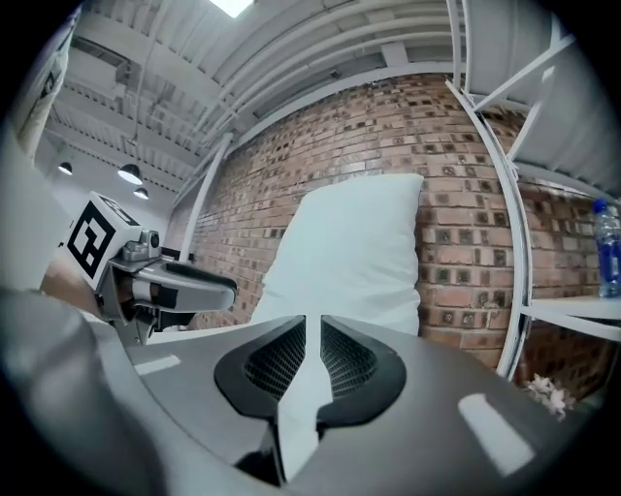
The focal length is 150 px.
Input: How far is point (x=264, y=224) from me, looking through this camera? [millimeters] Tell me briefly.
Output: Its depth is about 826 mm.
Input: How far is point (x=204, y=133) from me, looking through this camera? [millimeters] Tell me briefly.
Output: Its depth is about 1701 mm.
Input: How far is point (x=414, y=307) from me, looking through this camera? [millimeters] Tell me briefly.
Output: Its depth is about 204 mm.
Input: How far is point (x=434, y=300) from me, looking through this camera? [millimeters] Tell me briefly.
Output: Its depth is about 340 mm.
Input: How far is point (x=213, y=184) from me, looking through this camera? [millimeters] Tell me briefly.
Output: Its depth is about 1678 mm.
